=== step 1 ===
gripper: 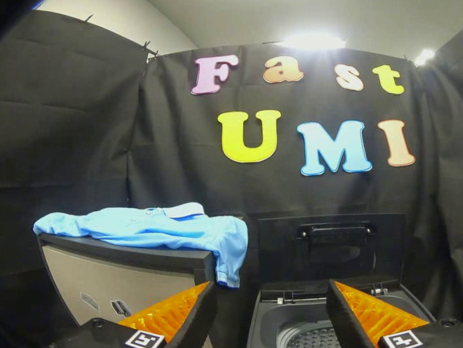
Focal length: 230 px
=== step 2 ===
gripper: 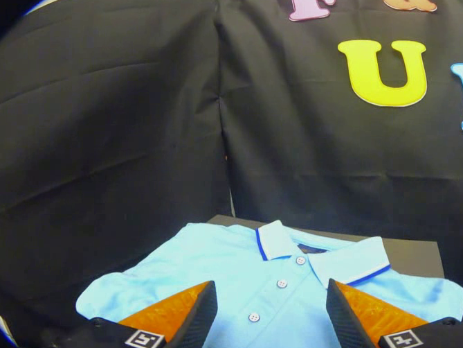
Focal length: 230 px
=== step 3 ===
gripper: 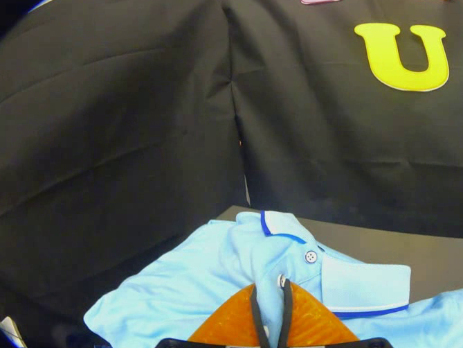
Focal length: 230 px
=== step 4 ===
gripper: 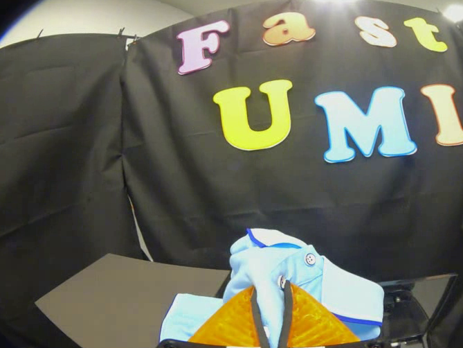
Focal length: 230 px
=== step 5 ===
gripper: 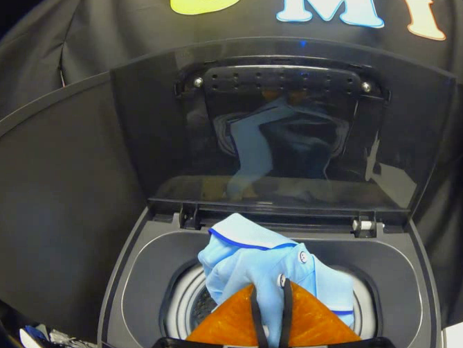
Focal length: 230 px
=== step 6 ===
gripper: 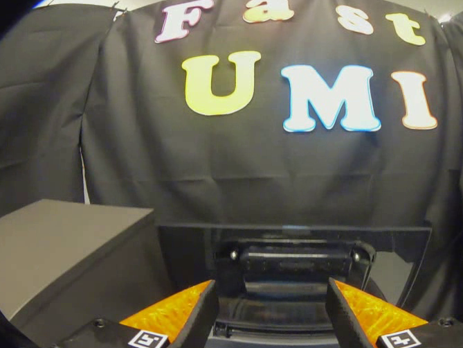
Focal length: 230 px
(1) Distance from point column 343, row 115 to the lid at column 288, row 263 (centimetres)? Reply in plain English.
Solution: Close to 70.2 cm.
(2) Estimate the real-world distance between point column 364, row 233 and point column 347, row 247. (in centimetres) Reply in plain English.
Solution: It's about 2.7 cm.
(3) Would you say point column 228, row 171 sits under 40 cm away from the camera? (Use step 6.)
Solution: No
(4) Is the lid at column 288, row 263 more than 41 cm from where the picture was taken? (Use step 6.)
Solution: No
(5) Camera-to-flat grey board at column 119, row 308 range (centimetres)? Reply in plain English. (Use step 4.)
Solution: Roughly 28.3 cm.
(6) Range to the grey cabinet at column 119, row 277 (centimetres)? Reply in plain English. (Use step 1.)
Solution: It's 27.4 cm away.
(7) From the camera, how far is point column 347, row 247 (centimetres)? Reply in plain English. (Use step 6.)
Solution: Maybe 21.4 cm.
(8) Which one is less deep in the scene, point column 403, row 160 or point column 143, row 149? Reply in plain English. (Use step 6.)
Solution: Looks like point column 403, row 160.
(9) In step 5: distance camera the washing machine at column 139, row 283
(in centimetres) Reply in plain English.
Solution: Around 21.5 cm.
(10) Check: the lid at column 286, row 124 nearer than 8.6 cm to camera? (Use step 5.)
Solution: No
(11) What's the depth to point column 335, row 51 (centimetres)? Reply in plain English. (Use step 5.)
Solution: Maybe 14.3 cm.
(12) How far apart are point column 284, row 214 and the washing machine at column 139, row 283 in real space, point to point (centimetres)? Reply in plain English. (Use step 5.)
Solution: approx 19.9 cm
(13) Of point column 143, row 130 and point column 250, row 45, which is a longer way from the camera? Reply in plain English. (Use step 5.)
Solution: Point column 143, row 130 lies farther out.
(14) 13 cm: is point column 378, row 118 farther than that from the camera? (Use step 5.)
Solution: Yes
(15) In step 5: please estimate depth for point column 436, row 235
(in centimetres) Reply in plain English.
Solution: Looks like 63.8 cm.
